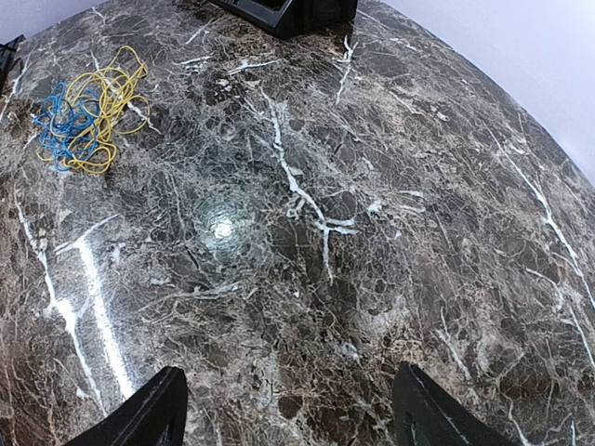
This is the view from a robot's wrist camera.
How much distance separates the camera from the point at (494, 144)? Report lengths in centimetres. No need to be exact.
31 cm.
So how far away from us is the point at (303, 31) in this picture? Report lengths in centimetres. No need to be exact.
39 cm.
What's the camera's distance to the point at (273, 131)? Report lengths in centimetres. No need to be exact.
30 cm.
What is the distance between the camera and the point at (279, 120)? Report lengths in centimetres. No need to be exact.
31 cm.
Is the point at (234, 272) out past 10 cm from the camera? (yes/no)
Yes.
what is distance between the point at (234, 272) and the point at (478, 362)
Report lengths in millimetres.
200 mm.
